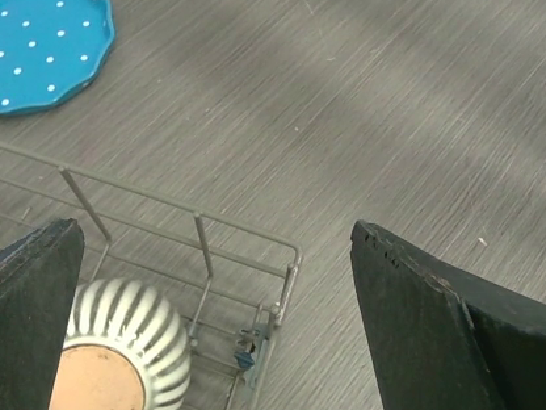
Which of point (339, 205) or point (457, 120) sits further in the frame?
point (457, 120)

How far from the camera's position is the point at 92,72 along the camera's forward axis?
502 millimetres

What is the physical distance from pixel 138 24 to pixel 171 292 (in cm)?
30.8

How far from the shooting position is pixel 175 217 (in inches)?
18.25

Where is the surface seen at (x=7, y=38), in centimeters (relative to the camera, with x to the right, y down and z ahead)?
(-29.2, -18.2, 53.1)

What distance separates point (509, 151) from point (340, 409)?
0.935ft

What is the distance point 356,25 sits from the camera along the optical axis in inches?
22.16

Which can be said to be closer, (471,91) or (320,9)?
(471,91)

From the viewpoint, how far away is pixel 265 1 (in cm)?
57.5

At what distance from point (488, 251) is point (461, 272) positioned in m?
0.384

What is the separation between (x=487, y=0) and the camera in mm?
583

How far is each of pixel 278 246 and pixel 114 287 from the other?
0.587 ft

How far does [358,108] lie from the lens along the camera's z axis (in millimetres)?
518

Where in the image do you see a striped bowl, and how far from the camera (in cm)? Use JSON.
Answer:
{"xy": [121, 376], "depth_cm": 28.1}

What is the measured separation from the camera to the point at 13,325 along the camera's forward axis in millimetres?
98

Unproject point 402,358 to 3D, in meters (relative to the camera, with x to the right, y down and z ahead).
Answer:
(0.027, 0.032, 0.114)

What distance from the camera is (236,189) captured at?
0.477 metres

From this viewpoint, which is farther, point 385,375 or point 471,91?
point 471,91
